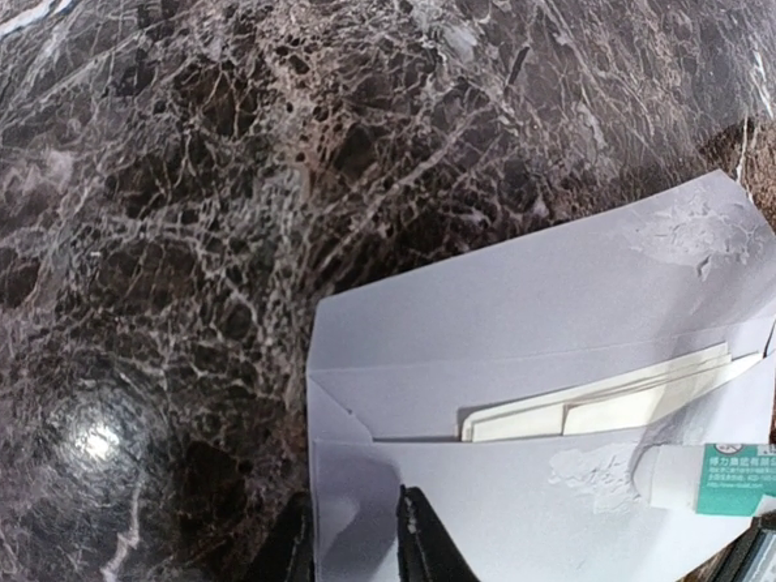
Q1. If I pad the canvas so the white-and-green glue tube ends up centred, which side needs no padding, right or left?
A1. left

Q2. Which has less clearance from the photo's bottom edge, the envelope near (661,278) or the white-and-green glue tube?
A2. the white-and-green glue tube

